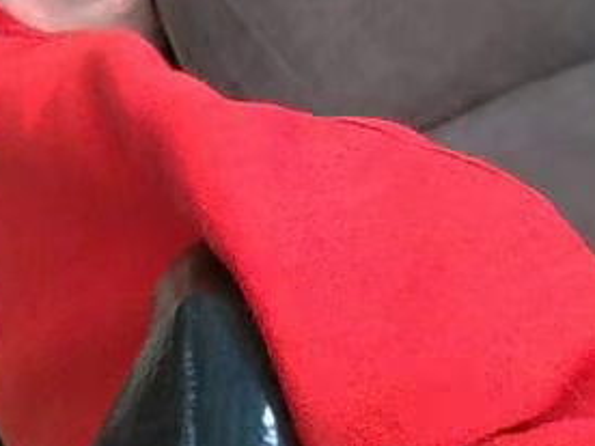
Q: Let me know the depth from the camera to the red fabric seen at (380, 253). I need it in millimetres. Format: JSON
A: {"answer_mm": 74}
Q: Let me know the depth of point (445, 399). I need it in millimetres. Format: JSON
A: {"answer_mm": 63}
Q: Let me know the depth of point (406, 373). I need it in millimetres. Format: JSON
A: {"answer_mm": 64}
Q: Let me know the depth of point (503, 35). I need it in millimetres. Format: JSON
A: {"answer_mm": 502}
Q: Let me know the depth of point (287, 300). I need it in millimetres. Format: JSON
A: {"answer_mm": 68}
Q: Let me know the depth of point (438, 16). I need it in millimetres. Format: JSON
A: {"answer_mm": 508}
